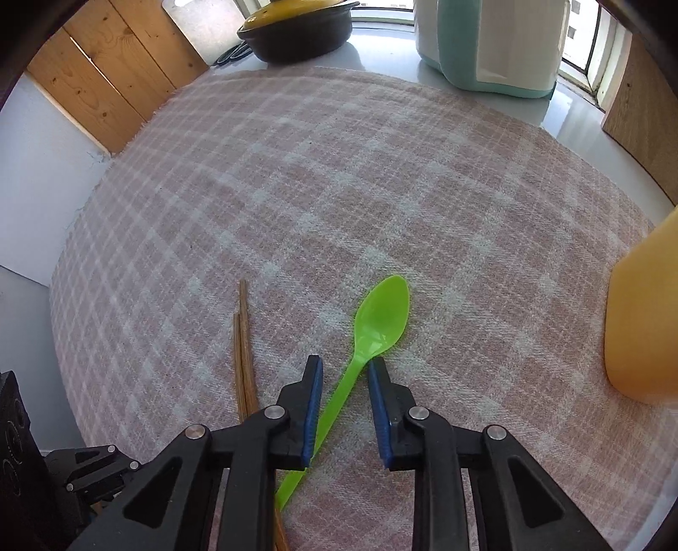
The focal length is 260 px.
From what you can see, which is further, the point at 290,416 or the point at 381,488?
the point at 381,488

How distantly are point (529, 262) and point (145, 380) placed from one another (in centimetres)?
27.9

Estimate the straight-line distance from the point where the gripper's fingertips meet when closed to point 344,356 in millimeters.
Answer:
5

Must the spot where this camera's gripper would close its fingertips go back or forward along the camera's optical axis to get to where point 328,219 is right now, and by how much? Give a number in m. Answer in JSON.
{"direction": "forward", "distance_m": 0.026}

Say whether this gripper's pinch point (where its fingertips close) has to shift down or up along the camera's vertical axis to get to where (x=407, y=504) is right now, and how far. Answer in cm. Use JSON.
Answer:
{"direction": "down", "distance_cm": 7.4}

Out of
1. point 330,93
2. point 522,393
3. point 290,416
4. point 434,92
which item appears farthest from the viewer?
point 330,93

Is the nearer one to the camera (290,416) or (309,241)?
(290,416)

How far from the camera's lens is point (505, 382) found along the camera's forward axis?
4.33 inches

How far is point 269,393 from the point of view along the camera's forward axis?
13.4 centimetres

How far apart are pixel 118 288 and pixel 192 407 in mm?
156

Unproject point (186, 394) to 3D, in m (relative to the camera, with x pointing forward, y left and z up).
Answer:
(0.144, 0.104, -0.067)

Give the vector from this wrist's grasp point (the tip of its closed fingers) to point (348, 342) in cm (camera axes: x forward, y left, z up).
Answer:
(0.4, -0.3, 1.2)

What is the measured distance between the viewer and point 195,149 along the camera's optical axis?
0.718 ft

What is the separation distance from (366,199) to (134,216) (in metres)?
0.255

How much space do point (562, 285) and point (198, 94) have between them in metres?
0.514

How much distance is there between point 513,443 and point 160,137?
470mm

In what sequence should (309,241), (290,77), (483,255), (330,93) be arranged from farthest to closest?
(290,77) > (330,93) > (309,241) > (483,255)

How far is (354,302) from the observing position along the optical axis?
0.138 meters

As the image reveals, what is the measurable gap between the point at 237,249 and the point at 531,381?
196mm

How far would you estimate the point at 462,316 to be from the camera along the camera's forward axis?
0.407 ft

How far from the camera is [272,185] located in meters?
0.174

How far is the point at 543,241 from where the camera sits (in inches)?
4.86

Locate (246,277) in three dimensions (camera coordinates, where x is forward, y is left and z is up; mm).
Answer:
(156, 59, 11)

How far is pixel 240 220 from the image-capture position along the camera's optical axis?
0.171m

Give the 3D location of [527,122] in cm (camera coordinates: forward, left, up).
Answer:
(15.0, -16.9, 15.5)

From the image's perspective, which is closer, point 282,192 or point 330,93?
point 282,192

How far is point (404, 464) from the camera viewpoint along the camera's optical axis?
0.065 m
